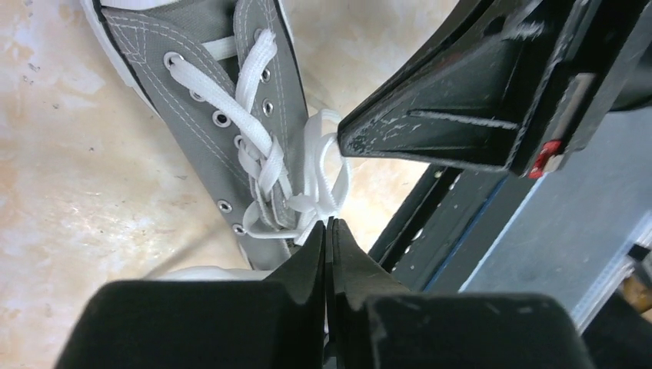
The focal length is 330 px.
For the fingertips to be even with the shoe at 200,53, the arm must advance 5.8 cm.
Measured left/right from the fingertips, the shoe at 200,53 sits 5.9 cm to the left.
